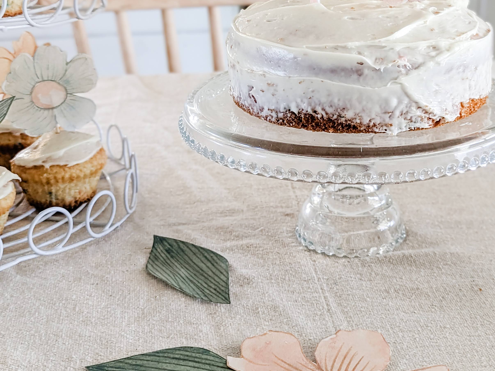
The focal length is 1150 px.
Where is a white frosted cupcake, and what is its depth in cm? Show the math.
Pixel: (60, 169)
Endpoints: (22, 183), (105, 152)
Size in pixels = √((105 − 22)² + (183 − 152)²) = 89 px
True size ≈ 6.8 cm
Distance = focal length × true size / size in pixels = 1150 × 6.8 / 89 = 87.9 cm
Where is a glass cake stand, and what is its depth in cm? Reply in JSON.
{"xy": [347, 162], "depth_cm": 76.1}
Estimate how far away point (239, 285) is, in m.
0.800
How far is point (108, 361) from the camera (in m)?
0.711
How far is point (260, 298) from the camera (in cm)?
78.2
